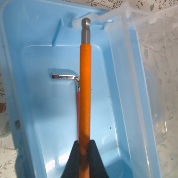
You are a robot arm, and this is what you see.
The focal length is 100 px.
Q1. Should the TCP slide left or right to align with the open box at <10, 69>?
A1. Left, that's it.

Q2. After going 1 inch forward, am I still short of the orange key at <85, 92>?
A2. nope

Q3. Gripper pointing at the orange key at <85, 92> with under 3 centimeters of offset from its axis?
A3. nope

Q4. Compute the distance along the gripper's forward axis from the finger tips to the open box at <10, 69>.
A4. Something like 1 centimeter.

